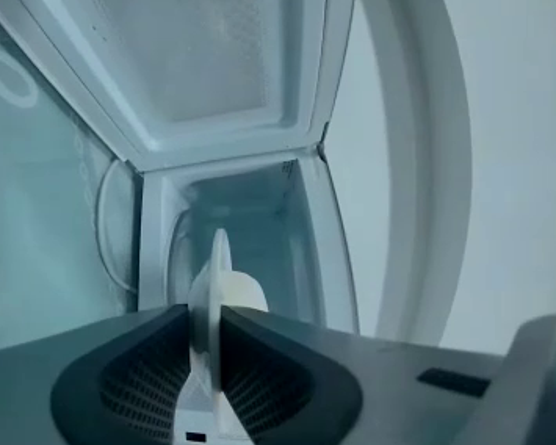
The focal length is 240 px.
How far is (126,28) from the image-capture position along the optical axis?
109mm

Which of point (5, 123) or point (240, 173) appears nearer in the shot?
point (5, 123)

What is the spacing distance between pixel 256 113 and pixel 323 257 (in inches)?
6.65

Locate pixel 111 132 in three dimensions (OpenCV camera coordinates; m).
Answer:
(-0.165, -0.092, 0.189)

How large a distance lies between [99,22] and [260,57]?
12.8 centimetres

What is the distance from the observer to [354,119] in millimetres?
602

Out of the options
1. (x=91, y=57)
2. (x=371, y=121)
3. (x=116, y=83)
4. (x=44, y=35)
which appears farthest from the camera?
(x=371, y=121)

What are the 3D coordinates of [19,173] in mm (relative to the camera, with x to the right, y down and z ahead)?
(-177, -30, 99)

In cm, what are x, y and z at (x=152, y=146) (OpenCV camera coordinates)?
(-13.7, -8.5, 22.8)

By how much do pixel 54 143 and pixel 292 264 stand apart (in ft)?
1.466

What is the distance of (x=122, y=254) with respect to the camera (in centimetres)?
23.6

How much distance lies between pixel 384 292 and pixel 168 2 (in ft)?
2.689

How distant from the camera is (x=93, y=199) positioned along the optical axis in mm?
188

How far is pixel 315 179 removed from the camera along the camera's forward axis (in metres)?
0.291

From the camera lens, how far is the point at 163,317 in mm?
90

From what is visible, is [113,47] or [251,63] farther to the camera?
[251,63]

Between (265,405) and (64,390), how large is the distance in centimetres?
6.4

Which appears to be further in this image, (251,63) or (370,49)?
(370,49)

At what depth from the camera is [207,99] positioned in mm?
196

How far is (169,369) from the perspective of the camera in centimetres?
8.7

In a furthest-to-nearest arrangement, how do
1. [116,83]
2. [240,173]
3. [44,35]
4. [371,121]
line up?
1. [371,121]
2. [240,173]
3. [116,83]
4. [44,35]

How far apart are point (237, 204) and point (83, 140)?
33.7 cm

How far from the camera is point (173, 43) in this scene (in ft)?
0.440
